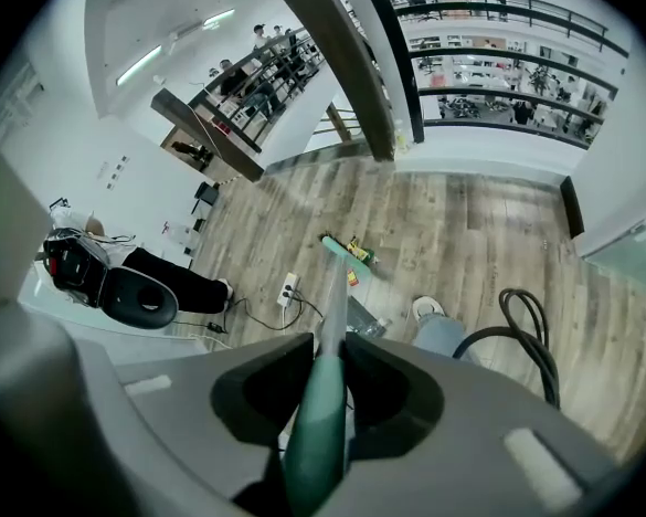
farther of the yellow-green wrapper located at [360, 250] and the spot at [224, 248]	the spot at [224, 248]
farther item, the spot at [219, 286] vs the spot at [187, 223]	the spot at [187, 223]
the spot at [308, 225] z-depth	1.16 m
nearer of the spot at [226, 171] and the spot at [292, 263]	the spot at [292, 263]
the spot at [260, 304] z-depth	1.20 m
